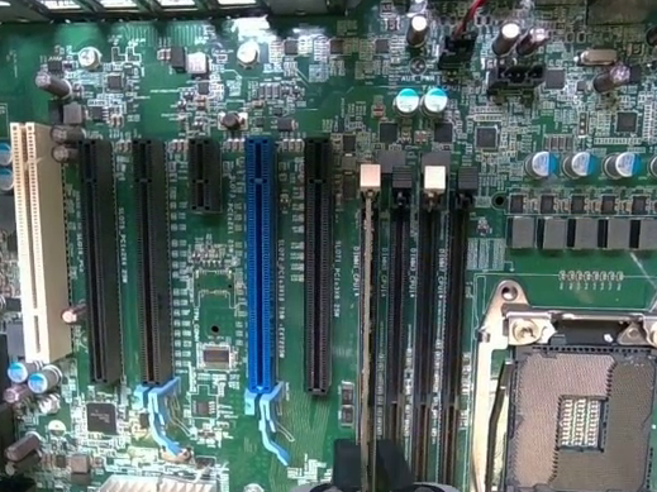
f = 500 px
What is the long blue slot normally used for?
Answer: Plugging in an expansion card
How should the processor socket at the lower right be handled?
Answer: Avoid touching its delicate contacts, as they are easily damaged.
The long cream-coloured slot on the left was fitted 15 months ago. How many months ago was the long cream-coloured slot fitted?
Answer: The cream-coloured slot was fitted 15 months ago.
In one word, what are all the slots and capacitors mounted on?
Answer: Motherboard
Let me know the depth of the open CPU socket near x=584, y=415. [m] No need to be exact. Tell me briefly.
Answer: Maybe 0.18 metres.
